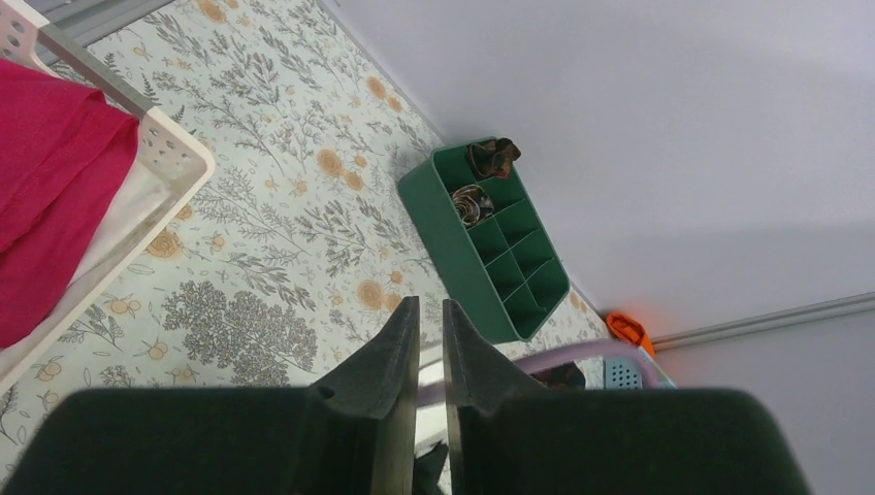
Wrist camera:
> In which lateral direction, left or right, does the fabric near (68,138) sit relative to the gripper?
Left
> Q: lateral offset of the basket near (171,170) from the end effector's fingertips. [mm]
224 millimeters left
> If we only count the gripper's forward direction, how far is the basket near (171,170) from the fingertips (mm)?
Around 210 millimeters
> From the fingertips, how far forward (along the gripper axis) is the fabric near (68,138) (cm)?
Around 18.8 centimeters
